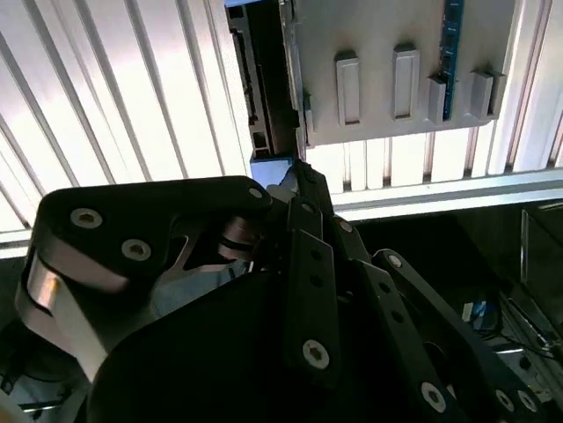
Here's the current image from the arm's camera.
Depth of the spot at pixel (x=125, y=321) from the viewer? Somewhere near 7.0 cm.
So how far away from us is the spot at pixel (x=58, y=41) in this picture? The depth is 28.4 cm.
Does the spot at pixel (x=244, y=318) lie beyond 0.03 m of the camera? yep
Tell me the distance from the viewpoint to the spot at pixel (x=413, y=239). Depth: 122.9 cm.
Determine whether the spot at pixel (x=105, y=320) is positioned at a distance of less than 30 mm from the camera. nope
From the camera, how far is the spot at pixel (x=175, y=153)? It's 33.8 cm away.
